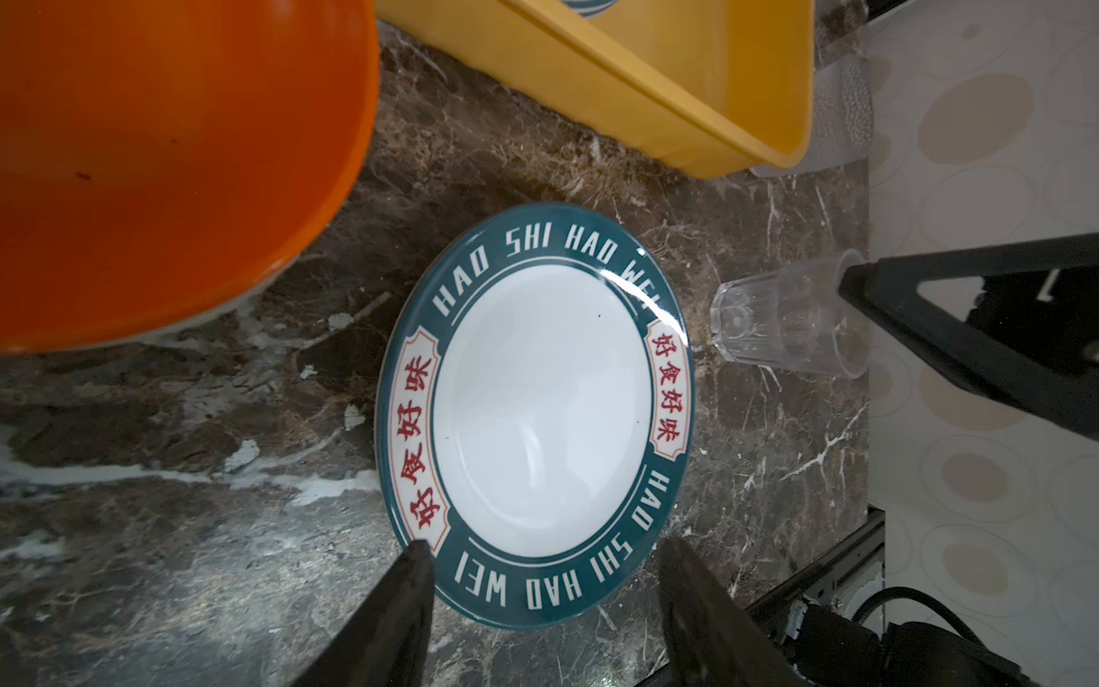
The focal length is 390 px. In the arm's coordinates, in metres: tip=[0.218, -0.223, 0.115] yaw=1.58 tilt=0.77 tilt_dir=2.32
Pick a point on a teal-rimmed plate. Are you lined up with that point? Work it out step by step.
Teal-rimmed plate: pixel (536, 404)
Going straight down, the gripper lands at: (424, 479)
Error right in the image ~ 0.062 m
Error up in the image ~ 0.024 m
Image right, in the arm's axes = (cos(yaw), sin(yaw)) = (cos(1.58), sin(1.58)) = (-0.009, 1.000)
Image up, in the arm's axes = (-sin(yaw), cos(yaw)) = (-1.000, -0.009)
Move = error right * image right + error up * image up = 0.062 * (-0.009, 1.000) + 0.024 * (-1.000, -0.009) = (-0.025, 0.062) m
Target = tip + move = (0.218, -0.223) + (-0.025, 0.062) = (0.193, -0.161) m
Distance to move = sqrt((-0.025)**2 + 0.062**2) = 0.067 m
Lined up (within 0.02 m)? 0.067 >= 0.02, so no
